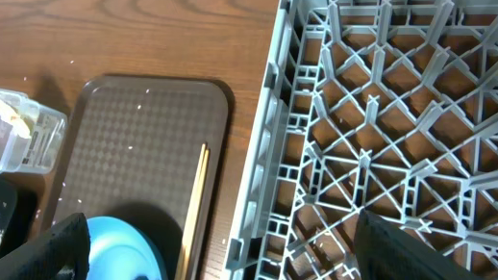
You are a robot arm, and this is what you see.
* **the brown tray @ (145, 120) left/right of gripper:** left
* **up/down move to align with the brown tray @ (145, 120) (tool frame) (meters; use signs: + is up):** -0.13
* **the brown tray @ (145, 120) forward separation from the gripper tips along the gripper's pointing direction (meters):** 0.39
